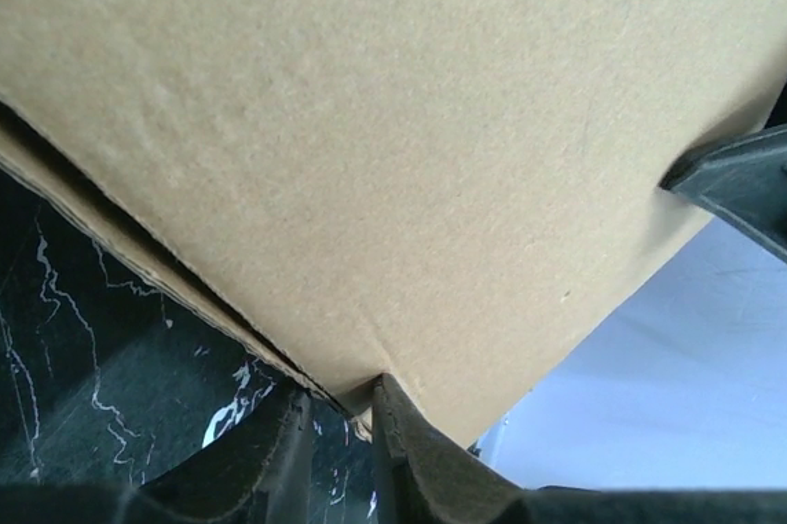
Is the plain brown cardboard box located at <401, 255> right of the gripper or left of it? Right for the plain brown cardboard box located at <401, 255>.
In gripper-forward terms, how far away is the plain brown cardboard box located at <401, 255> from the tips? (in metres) Roughly 0.008 m ahead of the tips.
